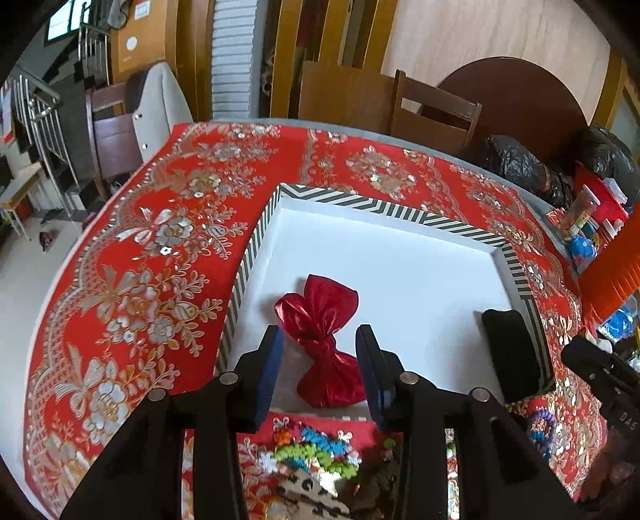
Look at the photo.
Operator: Which is further off, the black cushion at (512, 351) or the white tray at (400, 209)?
1) the black cushion
2) the white tray
Robot: 2
Operator: Looking at this photo, is the spot at pixel (381, 231) or the red satin pouch at (320, 321) farther from where the picture was taken?
1) the red satin pouch at (320, 321)
2) the spot at pixel (381, 231)
Robot: 2
Operator: I need to know which of the spot at pixel (262, 259) and the spot at pixel (404, 398) is farther from the camera.
1) the spot at pixel (262, 259)
2) the spot at pixel (404, 398)
Robot: 1
Operator: From this vantage point, how far off is the spot at pixel (318, 142)?
1) 43.4 cm
2) 71.9 cm
Robot: 1
Operator: Tell me the distance between the camera and the spot at pixel (282, 265).
1) 46.7 cm
2) 23.9 cm
Robot: 2
Operator: Which is nearest the camera out of the spot at pixel (492, 261) and the spot at pixel (109, 280)?
1) the spot at pixel (109, 280)
2) the spot at pixel (492, 261)
Robot: 1
Operator: What's the spatial distance between the white tray at (400, 209) and the black cushion at (512, 351)?
1) 2.5 cm
2) 5.0 cm
3) 10.2 cm
4) 20.8 cm
Robot: 4
